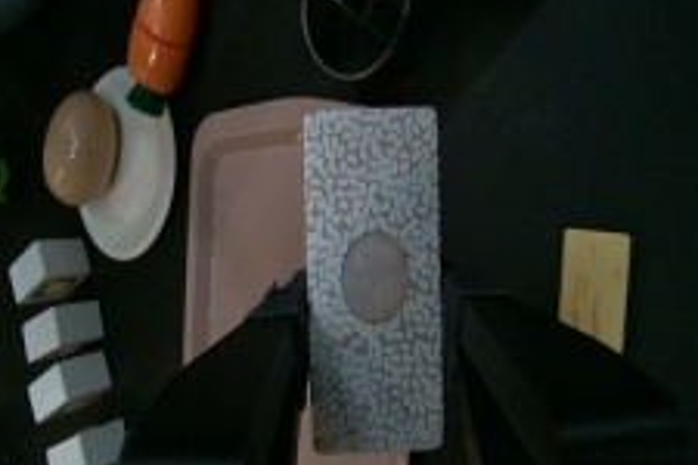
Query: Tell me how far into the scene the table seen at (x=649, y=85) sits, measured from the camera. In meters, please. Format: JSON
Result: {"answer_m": 0.21}
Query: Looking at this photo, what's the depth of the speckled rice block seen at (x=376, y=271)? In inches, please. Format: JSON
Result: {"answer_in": 5}
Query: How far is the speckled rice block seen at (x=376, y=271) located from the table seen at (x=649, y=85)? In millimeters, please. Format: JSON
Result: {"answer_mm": 166}
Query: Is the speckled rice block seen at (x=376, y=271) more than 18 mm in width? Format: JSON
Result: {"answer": true}
